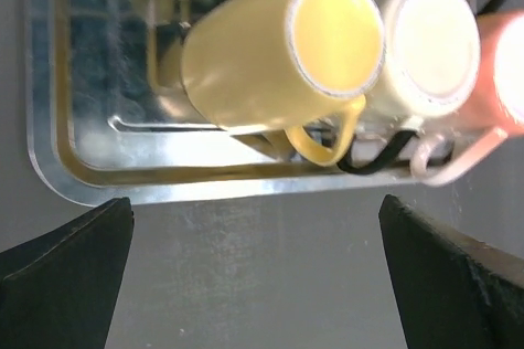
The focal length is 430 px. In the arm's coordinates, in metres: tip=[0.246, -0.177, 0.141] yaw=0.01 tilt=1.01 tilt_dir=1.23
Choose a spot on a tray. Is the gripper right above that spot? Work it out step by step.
Tray: pixel (42, 86)
Going straight down, the gripper lands at: (162, 194)
Gap right in the picture ≈ -0.064 m
Gap up in the picture ≈ 0.058 m
Picture right, in the arm's axes = (cos(yaw), sin(yaw)) = (cos(0.01), sin(0.01)) = (1.000, 0.010)
Picture up, in the arm's axes = (-sin(yaw), cos(yaw)) = (-0.010, 1.000)
Move = gap right × picture right + gap up × picture up = -0.064 × (1.000, 0.010) + 0.058 × (-0.010, 1.000) = (-0.065, 0.057) m
Goal = tip + move = (0.246, -0.177) + (-0.065, 0.057) = (0.181, -0.120) m
Distance to move = √((-0.065)² + 0.057²) = 0.086 m
Lined up (within 0.02 m)? 0.086 ≥ 0.02, so no
